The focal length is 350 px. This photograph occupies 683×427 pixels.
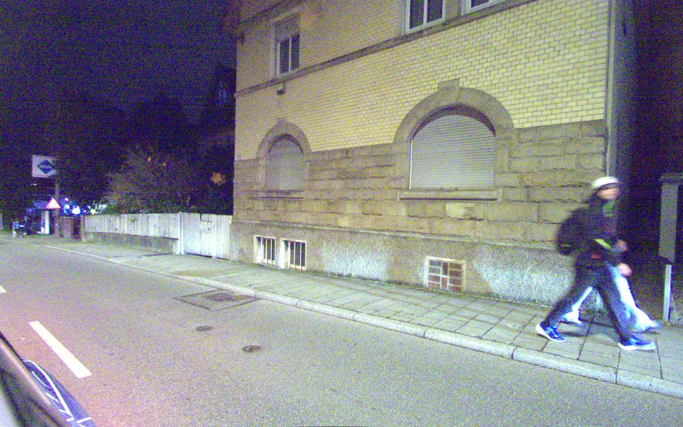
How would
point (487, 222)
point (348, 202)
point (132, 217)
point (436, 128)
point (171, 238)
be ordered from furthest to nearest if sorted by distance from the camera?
point (132, 217) > point (171, 238) > point (348, 202) > point (436, 128) > point (487, 222)

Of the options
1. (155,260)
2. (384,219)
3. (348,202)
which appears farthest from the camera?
(155,260)

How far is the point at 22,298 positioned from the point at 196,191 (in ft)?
38.6

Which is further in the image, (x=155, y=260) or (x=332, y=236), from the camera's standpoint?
(x=155, y=260)

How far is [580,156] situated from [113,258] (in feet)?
45.4

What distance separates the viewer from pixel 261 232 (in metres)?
9.90

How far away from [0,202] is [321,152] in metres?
43.1

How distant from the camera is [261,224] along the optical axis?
9946 mm

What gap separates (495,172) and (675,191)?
6.84 meters

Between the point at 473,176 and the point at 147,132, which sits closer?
the point at 473,176

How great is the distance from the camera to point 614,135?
16.9ft

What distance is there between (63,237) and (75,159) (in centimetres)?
786

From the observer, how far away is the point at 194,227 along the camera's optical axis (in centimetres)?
1266

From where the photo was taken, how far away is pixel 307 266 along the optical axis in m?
8.74

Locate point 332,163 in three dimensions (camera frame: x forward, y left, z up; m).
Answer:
(8.24, 0.09, 1.11)

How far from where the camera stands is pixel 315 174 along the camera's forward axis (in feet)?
28.2

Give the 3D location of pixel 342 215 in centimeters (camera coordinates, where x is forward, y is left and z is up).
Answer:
(804, -15, -6)

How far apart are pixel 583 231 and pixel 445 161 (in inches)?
128

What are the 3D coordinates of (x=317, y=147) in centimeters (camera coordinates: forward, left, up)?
(862, 46, 152)

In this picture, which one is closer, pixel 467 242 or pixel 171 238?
pixel 467 242

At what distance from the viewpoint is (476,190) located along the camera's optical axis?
6.01 metres

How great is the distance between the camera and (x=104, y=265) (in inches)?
449

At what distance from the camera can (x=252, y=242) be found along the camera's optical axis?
10242mm
